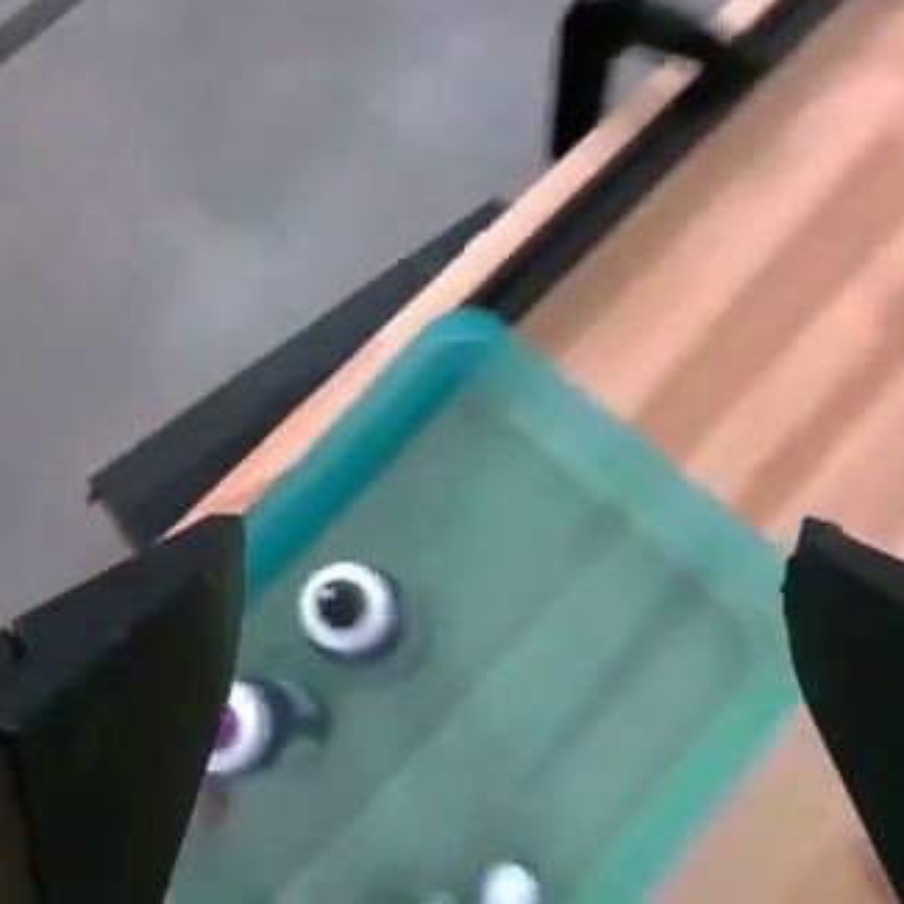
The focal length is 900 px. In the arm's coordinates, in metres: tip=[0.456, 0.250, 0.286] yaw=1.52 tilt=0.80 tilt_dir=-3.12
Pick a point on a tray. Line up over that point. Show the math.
Tray: pixel (610, 596)
Where the gripper would land: (527, 755)
Gap right in the picture: about 0.037 m
Gap up in the picture: about 0.061 m
Picture right, in the arm's axes = (cos(yaw), sin(yaw)) = (cos(1.52), sin(1.52)) = (0.051, 0.999)
Picture up, in the arm's axes = (-sin(yaw), cos(yaw)) = (-0.999, 0.051)
Move = gap right * picture right + gap up * picture up = 0.037 * (0.051, 0.999) + 0.061 * (-0.999, 0.051) = (-0.059, 0.040) m
Goal = tip + move = (0.456, 0.250) + (-0.059, 0.040) = (0.397, 0.290) m
Length of the move = sqrt((-0.059)^2 + 0.040^2) = 0.071 m
Lined up already (within 0.02 m)? 0.071 >= 0.02, so no
